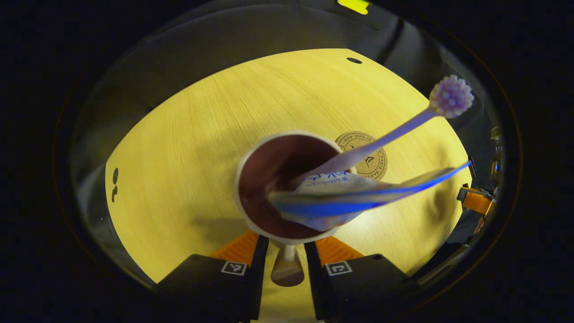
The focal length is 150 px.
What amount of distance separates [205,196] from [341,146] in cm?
21.8

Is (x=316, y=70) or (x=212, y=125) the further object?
(x=316, y=70)

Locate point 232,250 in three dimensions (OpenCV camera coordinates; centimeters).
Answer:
(-4.2, 7.6, 8.9)

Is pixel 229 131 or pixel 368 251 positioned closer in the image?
pixel 368 251

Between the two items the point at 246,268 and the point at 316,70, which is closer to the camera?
the point at 246,268

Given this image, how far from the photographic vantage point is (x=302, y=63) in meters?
0.288

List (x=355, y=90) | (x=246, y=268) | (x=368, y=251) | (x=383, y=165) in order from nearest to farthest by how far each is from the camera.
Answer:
(x=246, y=268)
(x=368, y=251)
(x=383, y=165)
(x=355, y=90)

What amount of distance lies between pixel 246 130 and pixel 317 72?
240mm

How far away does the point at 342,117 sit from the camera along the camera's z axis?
22.3 centimetres

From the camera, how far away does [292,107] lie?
9.09 inches

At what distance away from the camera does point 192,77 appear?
0.802ft

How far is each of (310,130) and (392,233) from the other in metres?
0.230

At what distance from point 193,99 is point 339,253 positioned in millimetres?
391

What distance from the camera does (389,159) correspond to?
0.196 metres

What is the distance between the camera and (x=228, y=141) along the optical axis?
0.209 m

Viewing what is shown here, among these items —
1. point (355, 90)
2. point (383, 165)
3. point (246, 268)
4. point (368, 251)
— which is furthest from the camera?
point (355, 90)

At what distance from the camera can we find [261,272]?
70mm

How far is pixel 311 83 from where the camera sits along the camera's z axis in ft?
0.838

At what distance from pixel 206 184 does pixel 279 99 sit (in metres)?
0.203

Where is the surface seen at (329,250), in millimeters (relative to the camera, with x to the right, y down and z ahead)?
(34, 76, 90)

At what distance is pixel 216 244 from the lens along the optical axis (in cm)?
15.7

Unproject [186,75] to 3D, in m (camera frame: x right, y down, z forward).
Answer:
(-0.248, -0.257, 0.223)

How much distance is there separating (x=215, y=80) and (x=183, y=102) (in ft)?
0.337
